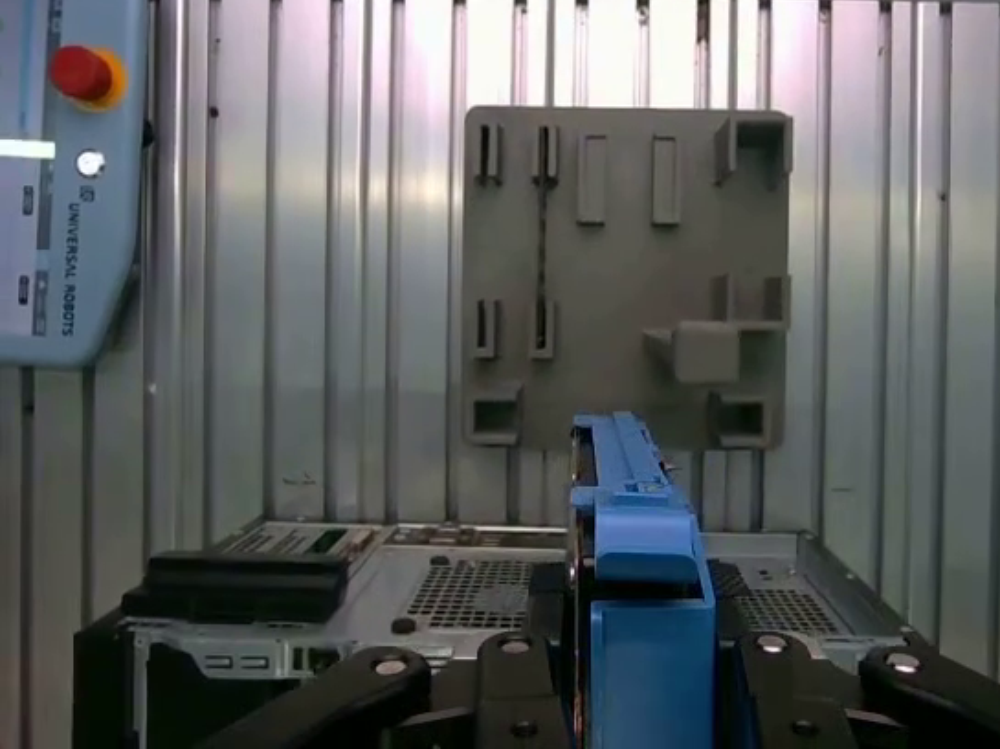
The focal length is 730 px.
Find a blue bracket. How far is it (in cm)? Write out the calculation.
Pixel: (654, 610)
Endpoints: (595, 586), (708, 576)
Span in the image = √((708 − 595)² + (586 − 576)²) = 113 px
True span ≈ 2.0 cm
Depth = focal length × true span ÷ span in the image = 730 × 2.0 ÷ 113 = 12.9 cm
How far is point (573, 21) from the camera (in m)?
0.474
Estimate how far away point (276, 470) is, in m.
0.475
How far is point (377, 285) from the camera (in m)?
0.474
